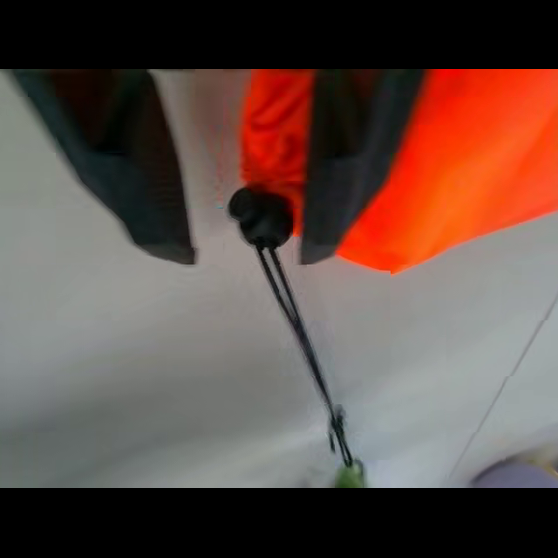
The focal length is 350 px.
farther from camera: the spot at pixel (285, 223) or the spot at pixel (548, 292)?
spot at pixel (548, 292)
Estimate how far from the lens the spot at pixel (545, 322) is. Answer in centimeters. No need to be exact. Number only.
27
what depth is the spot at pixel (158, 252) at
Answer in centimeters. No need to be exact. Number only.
9
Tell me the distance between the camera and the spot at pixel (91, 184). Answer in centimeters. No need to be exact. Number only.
7
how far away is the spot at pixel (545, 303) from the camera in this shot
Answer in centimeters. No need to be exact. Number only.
25
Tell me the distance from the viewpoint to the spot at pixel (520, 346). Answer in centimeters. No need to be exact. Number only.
28
